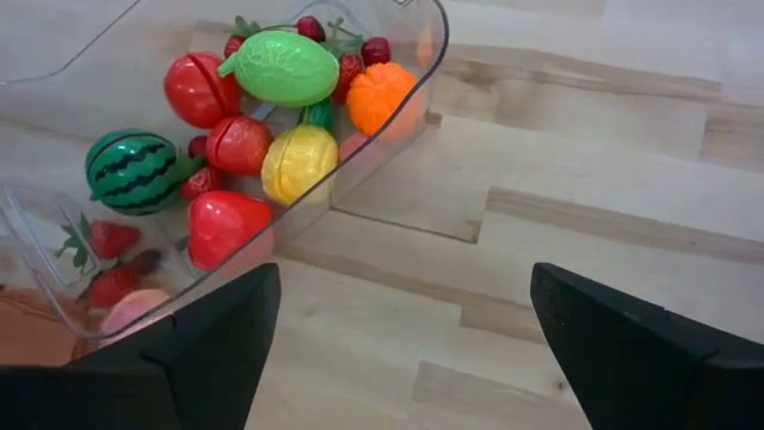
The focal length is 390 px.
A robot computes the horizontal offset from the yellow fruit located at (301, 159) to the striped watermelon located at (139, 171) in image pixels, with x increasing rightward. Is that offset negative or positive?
negative
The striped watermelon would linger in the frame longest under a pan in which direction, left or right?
left
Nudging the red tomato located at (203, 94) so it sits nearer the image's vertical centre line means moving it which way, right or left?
right
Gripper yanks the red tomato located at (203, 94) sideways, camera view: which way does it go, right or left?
right
